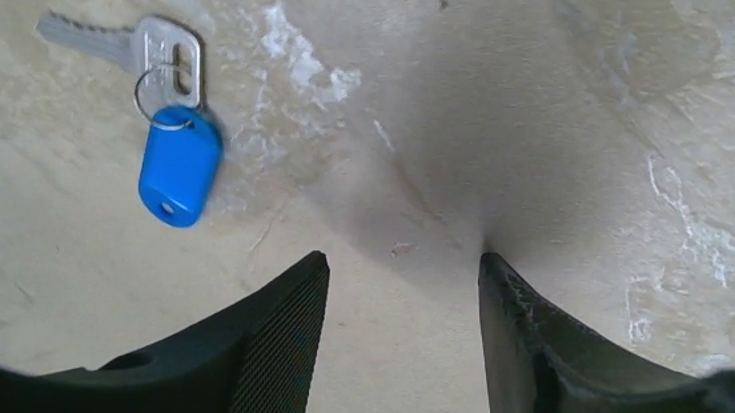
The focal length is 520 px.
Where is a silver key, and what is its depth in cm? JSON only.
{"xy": [157, 41], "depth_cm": 14.2}
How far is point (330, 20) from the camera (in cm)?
12.8
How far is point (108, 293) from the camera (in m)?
0.205
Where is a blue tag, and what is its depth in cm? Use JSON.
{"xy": [181, 157], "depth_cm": 15.4}
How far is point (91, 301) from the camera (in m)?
0.210
